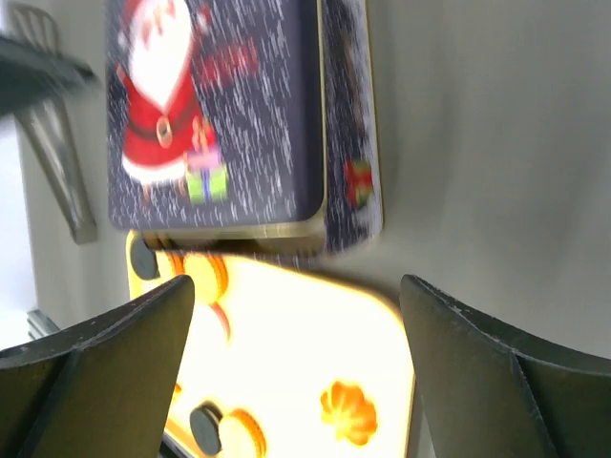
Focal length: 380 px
If the photo is flipped horizontally, on which side of the Santa lid would the flower-shaped orange cookie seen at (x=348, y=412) appear: left or right?
Answer:
Left
If a laser pointer held at the Santa lid put its dot on the flower-shaped orange cookie, in which direction across the image was it shining, left or right?
Answer:
Right
